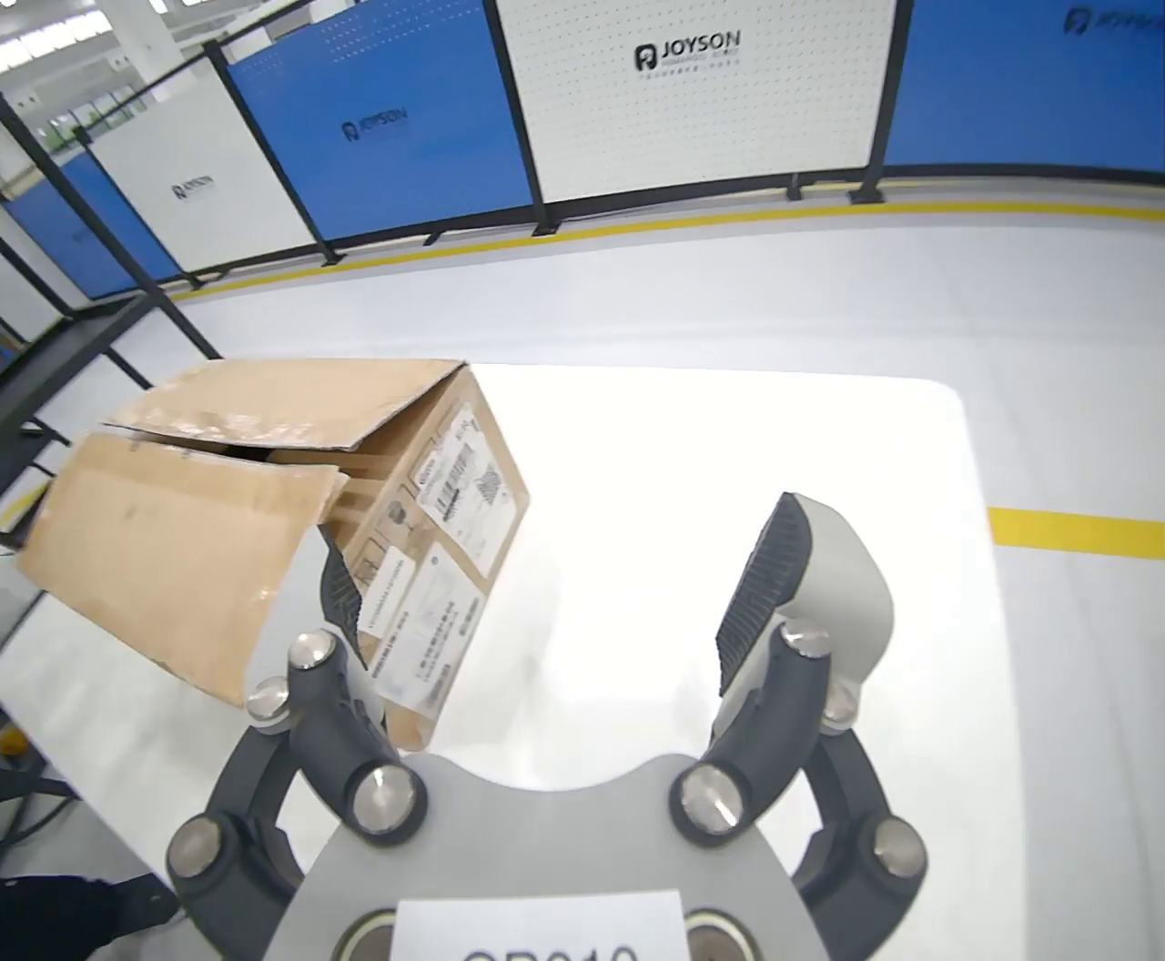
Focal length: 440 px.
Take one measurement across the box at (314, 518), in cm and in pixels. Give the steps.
Real span: about 33.2 cm
Opposite edges: (107, 432), (488, 592)
Span in the image = sqrt((488 - 107)^2 + (592 - 432)^2) = 413 px
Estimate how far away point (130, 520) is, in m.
0.274
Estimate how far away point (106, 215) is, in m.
2.565
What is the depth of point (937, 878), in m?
0.207
